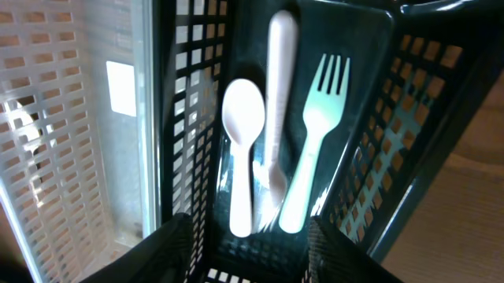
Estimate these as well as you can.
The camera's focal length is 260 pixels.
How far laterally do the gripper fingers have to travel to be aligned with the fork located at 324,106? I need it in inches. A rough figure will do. Roughly 2 inches to the right.
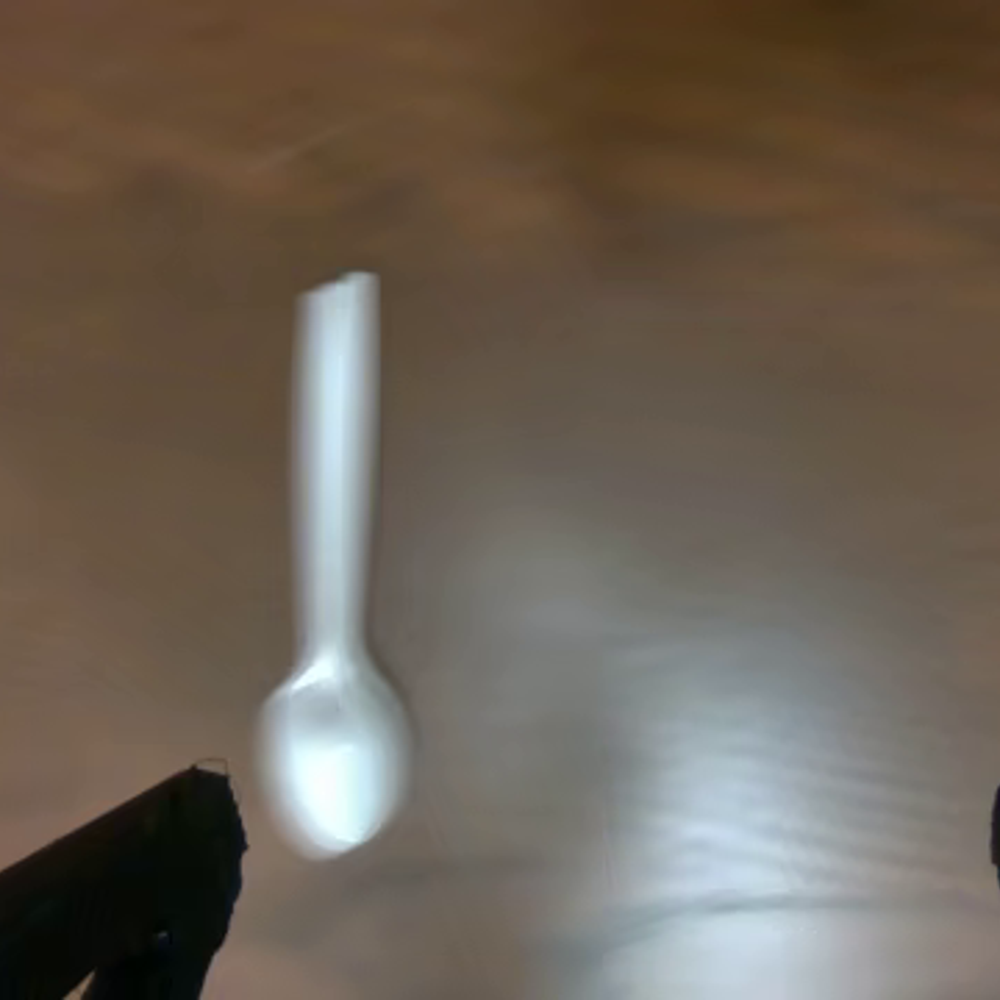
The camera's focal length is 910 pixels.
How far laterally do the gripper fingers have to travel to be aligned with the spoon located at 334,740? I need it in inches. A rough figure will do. Roughly 3 inches to the left.
